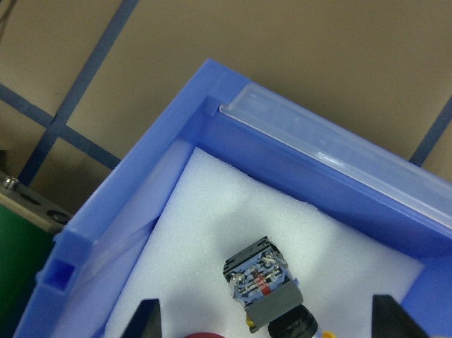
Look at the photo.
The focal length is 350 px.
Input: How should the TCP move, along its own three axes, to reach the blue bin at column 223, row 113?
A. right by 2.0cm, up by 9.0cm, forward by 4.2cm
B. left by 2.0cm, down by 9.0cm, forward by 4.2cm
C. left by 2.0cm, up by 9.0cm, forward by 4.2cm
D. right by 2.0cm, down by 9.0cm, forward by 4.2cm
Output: C. left by 2.0cm, up by 9.0cm, forward by 4.2cm
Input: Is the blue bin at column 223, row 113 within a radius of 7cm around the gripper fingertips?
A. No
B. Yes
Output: A. No
